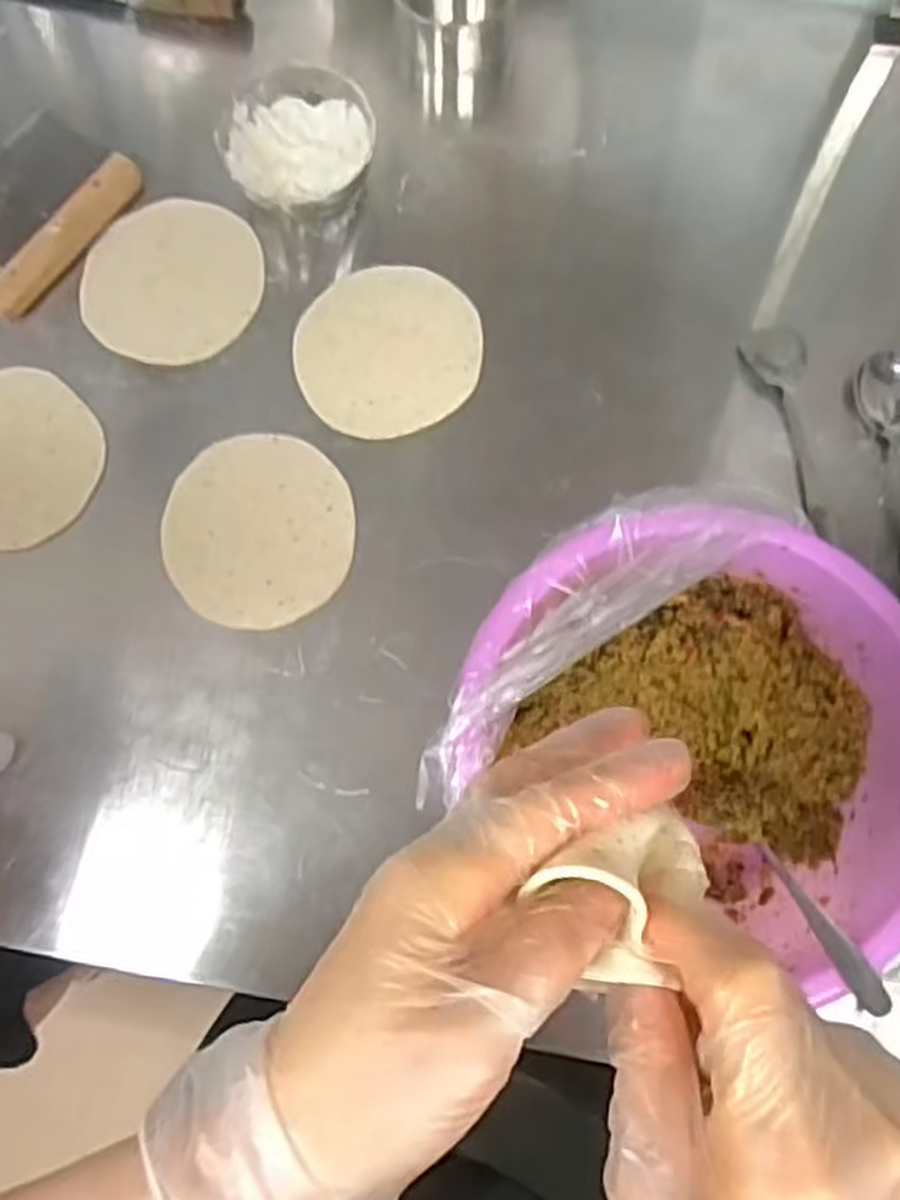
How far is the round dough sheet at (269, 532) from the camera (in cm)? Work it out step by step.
Endpoints: (257, 433), (257, 632)
Physical size ~ 13.7 cm
Size in pixels = 632 - 433 = 199 px
Focal length ~ 910 px
Depth = focal length * physical size / size in pixels = 910 * 13.7 / 199 = 62.6 cm
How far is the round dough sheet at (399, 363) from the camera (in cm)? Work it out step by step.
Endpoints: (291, 352), (483, 352)
Physical size ~ 13.8 cm
Size in pixels = 483 - 291 = 192 px
Depth = focal length * physical size / size in pixels = 910 * 13.8 / 192 = 65.4 cm
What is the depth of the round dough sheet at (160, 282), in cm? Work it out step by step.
Endpoints: (79, 284), (265, 282)
Physical size ~ 13.8 cm
Size in pixels = sqrt((265 - 79)**2 + (284 - 282)**2) = 186 px
Depth = focal length * physical size / size in pixels = 910 * 13.8 / 186 = 67.5 cm
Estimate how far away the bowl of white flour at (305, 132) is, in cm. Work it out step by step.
Endpoints: (216, 142), (375, 142)
Physical size ~ 11.6 cm
Size in pixels = 375 - 216 = 159 px
Depth = focal length * physical size / size in pixels = 910 * 11.6 / 159 = 66.4 cm
